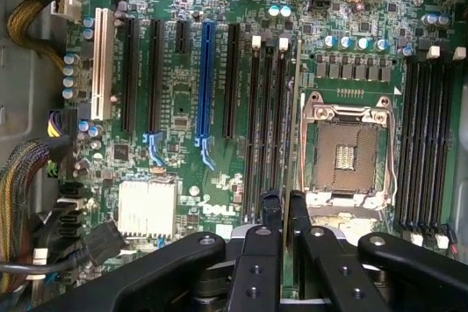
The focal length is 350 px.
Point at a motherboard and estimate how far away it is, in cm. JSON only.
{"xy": [221, 89], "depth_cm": 27.9}
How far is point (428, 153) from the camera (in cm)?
27.6
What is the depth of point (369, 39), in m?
0.277
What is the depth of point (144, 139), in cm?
26.6
